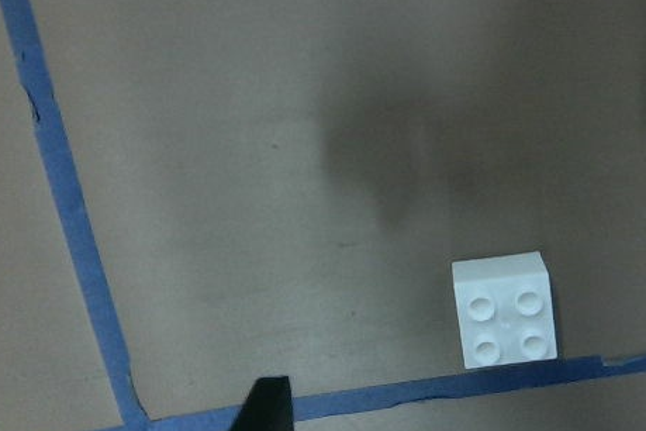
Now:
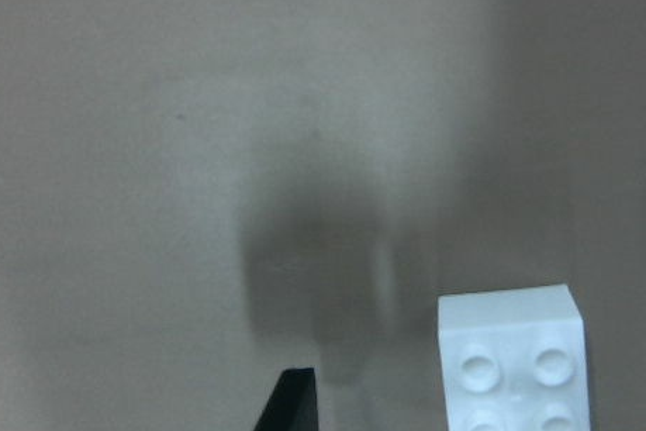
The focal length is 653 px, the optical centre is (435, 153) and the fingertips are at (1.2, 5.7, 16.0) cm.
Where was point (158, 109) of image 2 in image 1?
[260, 141]
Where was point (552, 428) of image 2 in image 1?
[530, 344]
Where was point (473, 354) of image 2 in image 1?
[477, 297]
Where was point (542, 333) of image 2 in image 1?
[522, 282]
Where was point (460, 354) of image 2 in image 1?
[469, 297]
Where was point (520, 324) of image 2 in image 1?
[507, 277]
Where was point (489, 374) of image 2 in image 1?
[488, 309]
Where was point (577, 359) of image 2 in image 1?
[545, 298]
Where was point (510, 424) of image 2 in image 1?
[503, 342]
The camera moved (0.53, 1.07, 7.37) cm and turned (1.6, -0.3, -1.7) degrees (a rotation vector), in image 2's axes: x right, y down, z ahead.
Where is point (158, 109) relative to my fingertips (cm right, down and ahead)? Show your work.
Same point in image 1: (260, 141)
Lens distortion: small
With the camera's turn undone = (260, 141) rotated by (-1.6, 0.3, 1.7) degrees = (264, 154)
Parallax in x = 264 − 158 = 106 px
Pixels from centre = 264 − 435 = -171 px
Depth = (focal length × move right − pixels from centre × move ahead) / parallax = (653 × 0.53 − (-171) × 7.37) / 106 = (346.09 − (-1260.27)) / 106 = 1606.36 / 106 = 15.2 cm
Right of the camera = (x − centre x) × depth / focal length = (158 − 435) × 15.2 / 653 = -6.4 cm
Down from the camera = (y − centre y) × depth / focal length = (109 − 153) × 15.2 / 653 = -1.0 cm
From the fingertips = (right, down, depth) − fingertips = (-6.4, -1.0, 15.2) − (1.2, 5.7, 16.0) = (-7.6, -6.7, -0.8) cm
Between the fingers? no
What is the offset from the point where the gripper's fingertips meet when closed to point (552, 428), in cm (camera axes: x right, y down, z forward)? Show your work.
Same point in image 1: (530, 344)
Lens distortion: small
With the camera's turn undone = (530, 344) rotated by (-1.6, 0.3, 1.7) degrees = (528, 367)
Parallax in y = 367 − 428 = -61 px
Pixels from centre = 367 − 153 = 214 px
Depth = (focal length × move down − pixels from centre × move ahead) / parallax = (653 × 1.07 − 214 × 7.37) / (-61) = (698.71 − 1577.18) / (-61) = -878.47 / (-61) = 14.4 cm
Right of the camera = (x − centre x) × depth / focal length = (552 − 435) × 14.4 / 653 = 2.6 cm
Down from the camera = (y − centre y) × depth / focal length = (428 − 153) × 14.4 / 653 = 6.1 cm
From the fingertips = (right, down, depth) − fingertips = (2.6, 6.1, 14.4) − (1.2, 5.7, 16.0) = (1.4, 0.4, -1.6) cm
Between the fingers? yes
